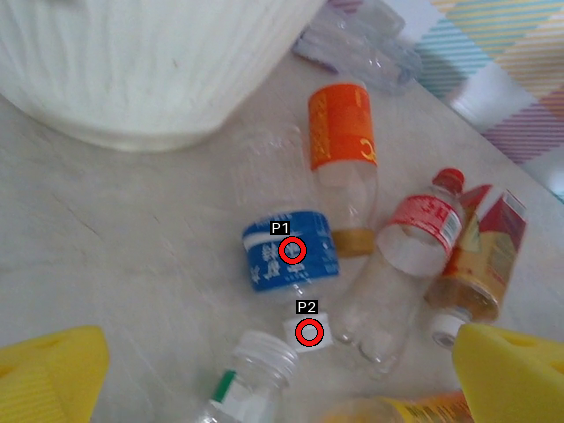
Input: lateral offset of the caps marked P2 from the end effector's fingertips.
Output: Probably 20 millimeters right.
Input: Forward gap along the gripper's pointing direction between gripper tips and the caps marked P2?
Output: Something like 100 millimeters.
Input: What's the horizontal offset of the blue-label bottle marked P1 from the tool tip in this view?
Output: Best guess: 9 millimeters right.
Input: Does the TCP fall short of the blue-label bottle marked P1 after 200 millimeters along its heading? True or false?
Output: false
